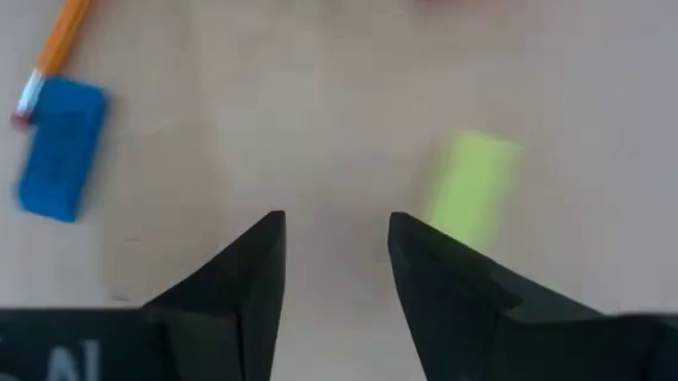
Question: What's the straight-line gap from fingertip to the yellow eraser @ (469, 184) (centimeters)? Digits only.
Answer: 5.6

